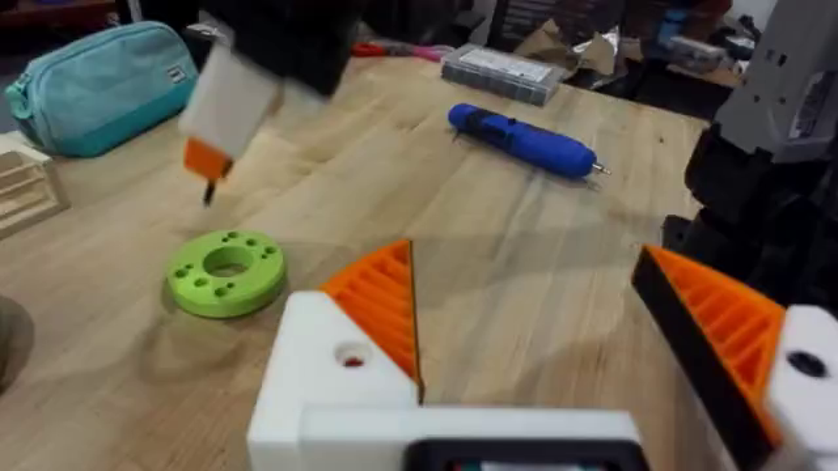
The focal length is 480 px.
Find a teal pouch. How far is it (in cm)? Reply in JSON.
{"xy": [97, 90], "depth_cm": 51.0}
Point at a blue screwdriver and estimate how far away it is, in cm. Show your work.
Location: (542, 148)
Opposite edges: (448, 115), (609, 172)
Apparent span = √((609 − 448)² + (172 − 115)²) = 171 px
Physical span ≈ 22.7 cm
Depth = focal length × physical span / apparent span = 480 × 22.7 / 171 = 63.7 cm
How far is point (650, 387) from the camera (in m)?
0.36
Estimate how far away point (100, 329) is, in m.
0.34
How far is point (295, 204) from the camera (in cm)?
48.7
